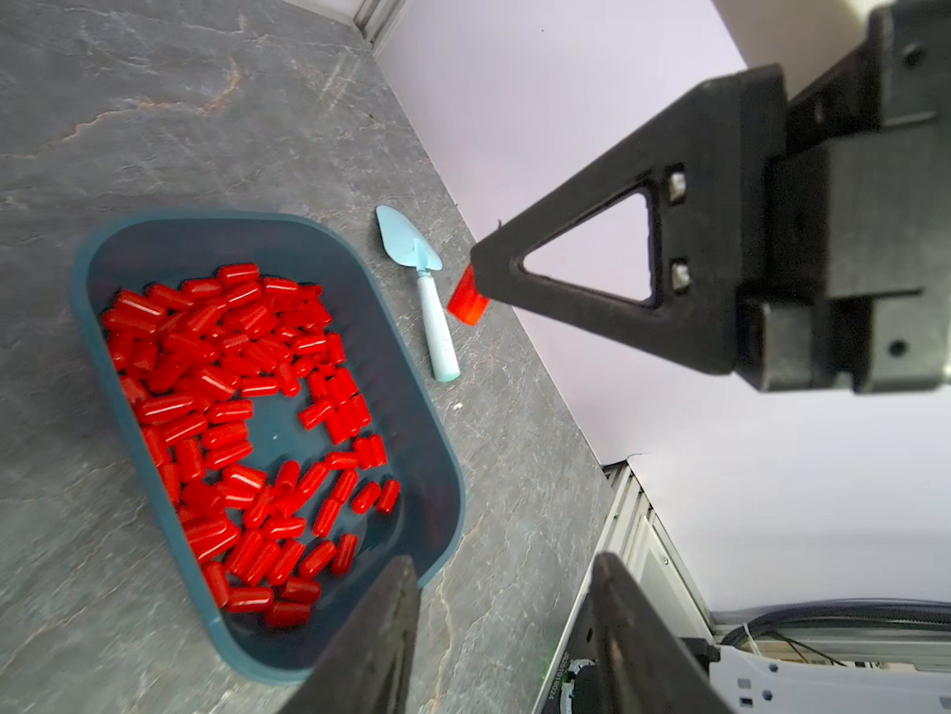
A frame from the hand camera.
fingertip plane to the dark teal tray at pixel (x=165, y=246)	6.7 inches
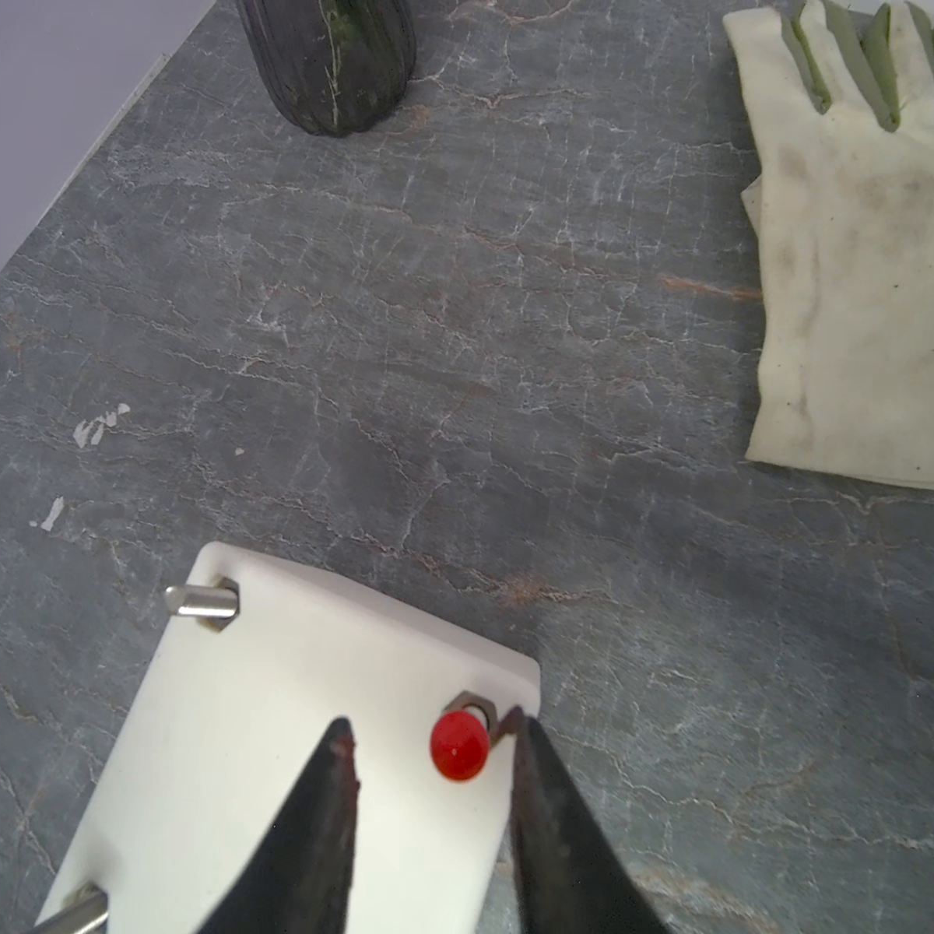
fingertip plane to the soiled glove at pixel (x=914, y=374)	6.2 inches
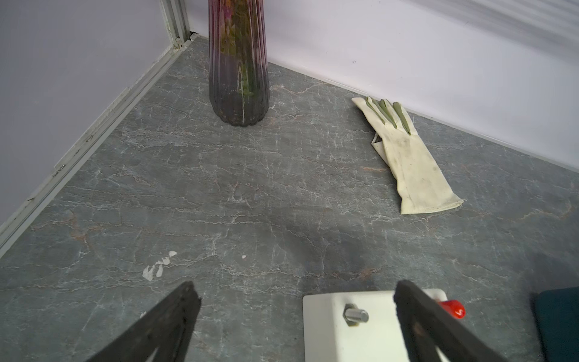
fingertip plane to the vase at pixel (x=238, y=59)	10.1 inches
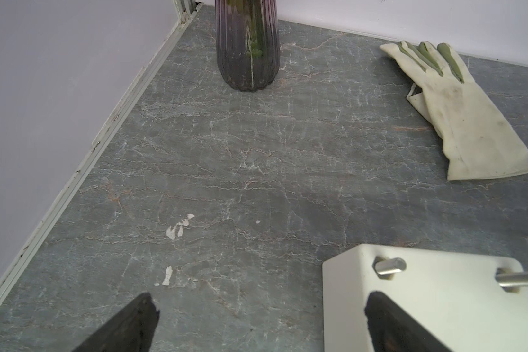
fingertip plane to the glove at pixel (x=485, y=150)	8.9 inches
